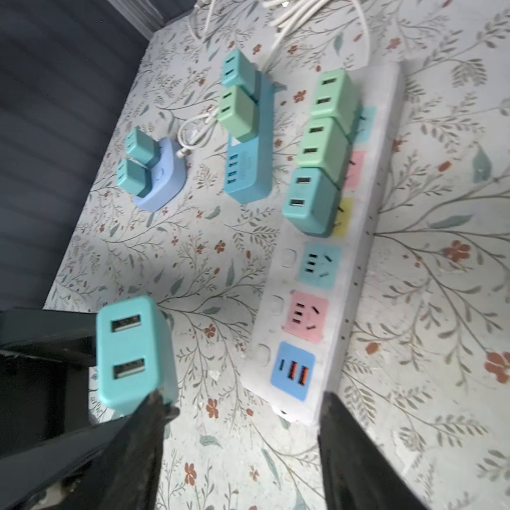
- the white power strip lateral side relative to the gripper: right
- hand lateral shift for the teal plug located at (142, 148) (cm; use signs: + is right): -14.4
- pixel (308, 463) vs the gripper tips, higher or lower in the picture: lower
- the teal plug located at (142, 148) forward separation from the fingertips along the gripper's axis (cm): 40.0
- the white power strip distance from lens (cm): 26.6
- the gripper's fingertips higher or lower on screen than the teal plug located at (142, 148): lower
